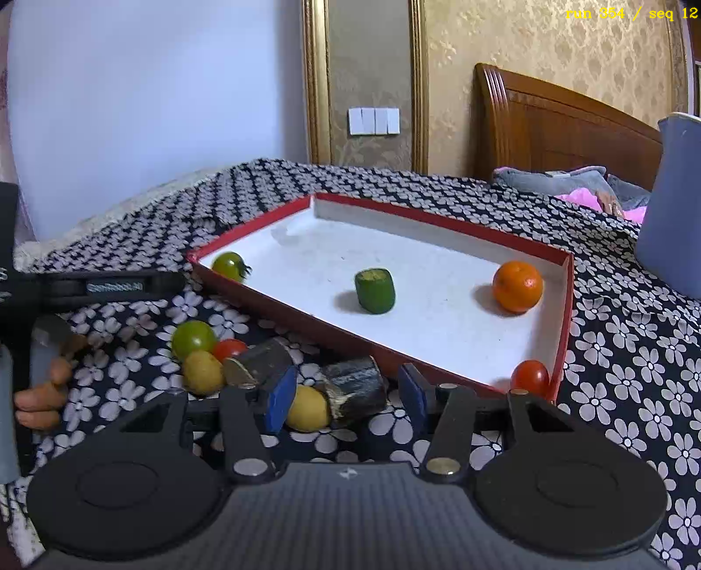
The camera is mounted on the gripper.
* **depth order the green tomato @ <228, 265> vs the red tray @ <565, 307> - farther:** the green tomato
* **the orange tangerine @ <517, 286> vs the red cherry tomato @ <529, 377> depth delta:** 2.6 in
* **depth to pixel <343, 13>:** 29.9 in
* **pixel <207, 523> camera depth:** 1.5 in
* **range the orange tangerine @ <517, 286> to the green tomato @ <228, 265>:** 9.6 in
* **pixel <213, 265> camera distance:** 11.1 in
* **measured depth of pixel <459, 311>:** 9.8 in
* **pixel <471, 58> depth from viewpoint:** 36.9 in
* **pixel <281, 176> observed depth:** 25.9 in
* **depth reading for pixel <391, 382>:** 7.9 in
